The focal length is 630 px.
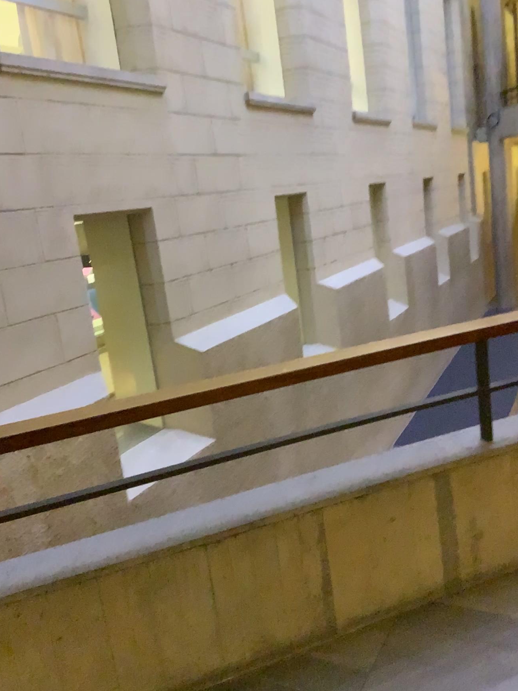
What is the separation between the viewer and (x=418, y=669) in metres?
1.93

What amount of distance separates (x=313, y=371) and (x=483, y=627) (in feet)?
3.32

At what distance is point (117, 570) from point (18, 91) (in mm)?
3870

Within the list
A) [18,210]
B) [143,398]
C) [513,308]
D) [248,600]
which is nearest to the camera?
[143,398]

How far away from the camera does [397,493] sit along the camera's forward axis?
2.15 m

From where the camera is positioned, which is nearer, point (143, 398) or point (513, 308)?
point (143, 398)

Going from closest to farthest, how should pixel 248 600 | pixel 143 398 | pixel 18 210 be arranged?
pixel 143 398 < pixel 248 600 < pixel 18 210

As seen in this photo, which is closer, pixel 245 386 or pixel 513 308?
pixel 245 386

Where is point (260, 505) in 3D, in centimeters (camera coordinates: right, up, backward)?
(0, -52, -209)

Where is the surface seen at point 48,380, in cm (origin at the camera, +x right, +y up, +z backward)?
(-160, -26, -484)

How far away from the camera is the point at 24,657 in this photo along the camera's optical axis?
1.81 m

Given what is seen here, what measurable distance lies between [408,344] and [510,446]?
23.1 inches

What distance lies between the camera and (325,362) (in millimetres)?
2029

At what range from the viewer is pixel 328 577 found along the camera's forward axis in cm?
210

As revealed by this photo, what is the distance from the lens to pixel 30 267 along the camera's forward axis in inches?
186

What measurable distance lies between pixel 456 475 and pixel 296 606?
2.32 feet

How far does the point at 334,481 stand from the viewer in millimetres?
2185

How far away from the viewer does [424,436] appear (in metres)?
2.35

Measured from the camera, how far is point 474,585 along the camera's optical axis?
2306 millimetres

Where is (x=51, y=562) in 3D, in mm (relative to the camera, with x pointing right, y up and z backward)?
(-607, -634, -1883)

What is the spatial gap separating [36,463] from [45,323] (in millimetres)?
1086

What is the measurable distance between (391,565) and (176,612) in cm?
75
